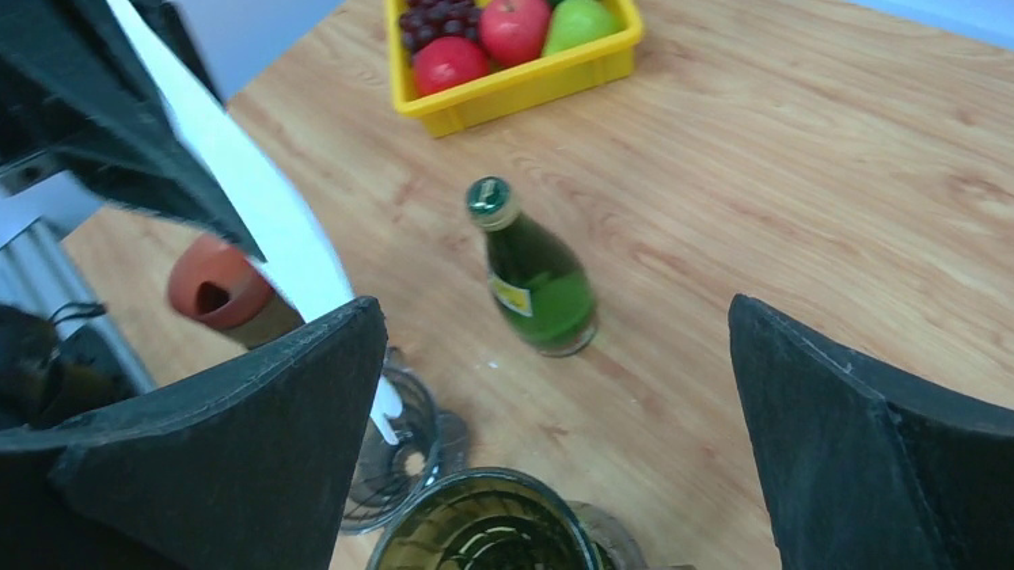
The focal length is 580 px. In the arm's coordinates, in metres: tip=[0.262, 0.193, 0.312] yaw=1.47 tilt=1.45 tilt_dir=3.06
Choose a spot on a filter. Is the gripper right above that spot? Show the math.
Filter: pixel (234, 178)
Spot straight below the gripper: (638, 498)
Error right in the picture ≈ -0.090 m
Error up in the picture ≈ 0.044 m
Picture right, in the arm's axes = (cos(yaw), sin(yaw)) = (cos(1.47), sin(1.47)) = (0.101, 0.995)
Picture up, in the arm's axes = (-sin(yaw), cos(yaw)) = (-0.995, 0.101)
Move = error right * picture right + error up * picture up = -0.090 * (0.101, 0.995) + 0.044 * (-0.995, 0.101) = (-0.053, -0.085) m
New position = tip + move = (0.262, 0.193) + (-0.053, -0.085) = (0.209, 0.108) m
Distance to move = sqrt((-0.053)^2 + (-0.085)^2) = 0.100 m
Lined up (within 0.02 m)? 0.100 >= 0.02, so no
